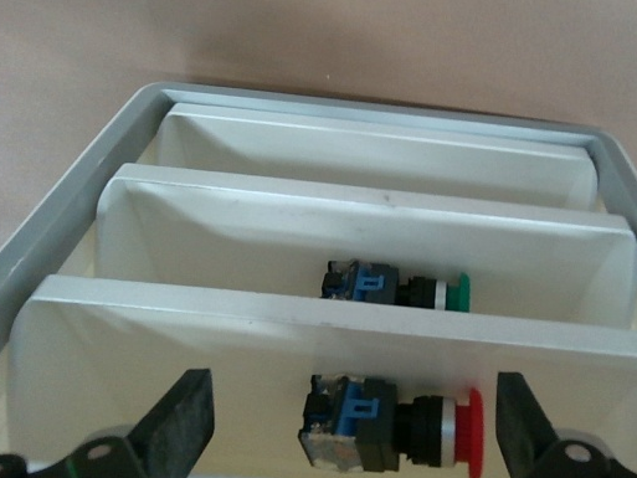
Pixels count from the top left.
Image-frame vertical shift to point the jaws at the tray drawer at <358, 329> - Up.
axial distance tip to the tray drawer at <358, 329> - 0.02 metres.
